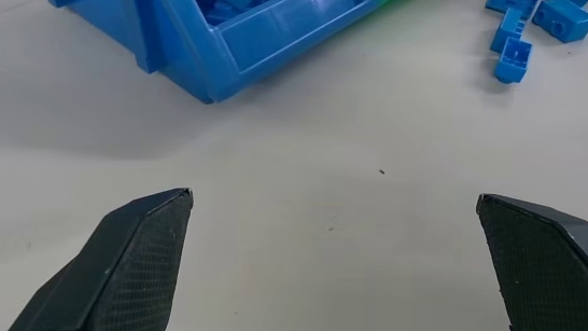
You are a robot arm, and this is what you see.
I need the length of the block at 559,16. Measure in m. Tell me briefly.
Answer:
The length of the block at 559,16 is about 0.03 meters.
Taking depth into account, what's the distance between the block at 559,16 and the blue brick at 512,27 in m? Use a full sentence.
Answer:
Taking depth into account, the block at 559,16 and the blue brick at 512,27 are 0.04 meters apart.
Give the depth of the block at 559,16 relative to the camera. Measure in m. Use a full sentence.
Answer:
Measured from the camera, the block at 559,16 is 0.26 meters away.
